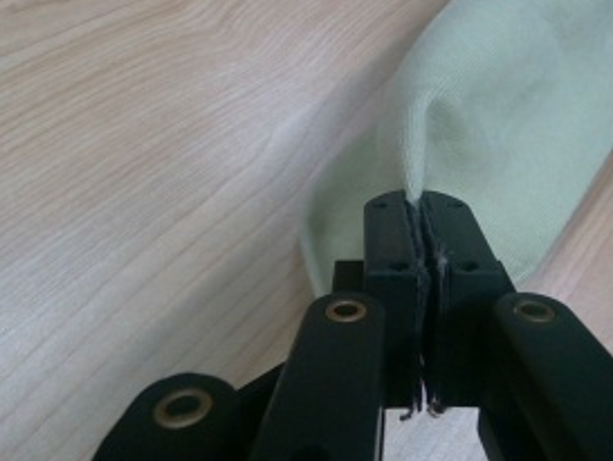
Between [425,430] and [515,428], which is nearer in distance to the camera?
[515,428]

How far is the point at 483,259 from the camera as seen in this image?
3.18 inches

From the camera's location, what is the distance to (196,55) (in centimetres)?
18.7

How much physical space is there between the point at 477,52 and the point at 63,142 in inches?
5.27

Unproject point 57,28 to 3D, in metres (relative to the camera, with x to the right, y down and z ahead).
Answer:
(-0.089, -0.073, 0.185)

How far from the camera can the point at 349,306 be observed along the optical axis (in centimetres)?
7.7

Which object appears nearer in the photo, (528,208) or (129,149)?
(528,208)

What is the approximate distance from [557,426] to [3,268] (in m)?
0.15

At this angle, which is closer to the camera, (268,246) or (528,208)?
(528,208)

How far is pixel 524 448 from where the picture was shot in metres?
0.07

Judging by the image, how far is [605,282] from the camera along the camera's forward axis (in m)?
0.17

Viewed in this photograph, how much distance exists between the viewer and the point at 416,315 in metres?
0.08

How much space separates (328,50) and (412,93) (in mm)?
103

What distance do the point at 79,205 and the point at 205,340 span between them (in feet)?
0.19

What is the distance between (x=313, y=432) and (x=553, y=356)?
33mm

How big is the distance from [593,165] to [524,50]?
0.05m

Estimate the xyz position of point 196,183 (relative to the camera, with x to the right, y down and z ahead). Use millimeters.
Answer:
(-36, -16, 169)

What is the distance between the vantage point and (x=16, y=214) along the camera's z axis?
0.16m

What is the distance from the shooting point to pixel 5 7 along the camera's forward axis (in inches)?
7.29

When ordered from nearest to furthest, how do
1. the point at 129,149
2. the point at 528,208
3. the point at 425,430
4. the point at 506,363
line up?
the point at 506,363 < the point at 528,208 < the point at 425,430 < the point at 129,149

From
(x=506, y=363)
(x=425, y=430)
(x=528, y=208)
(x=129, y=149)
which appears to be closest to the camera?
(x=506, y=363)

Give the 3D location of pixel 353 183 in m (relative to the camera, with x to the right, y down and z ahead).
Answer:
(0.017, -0.016, 0.169)

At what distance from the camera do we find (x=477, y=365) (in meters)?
0.08
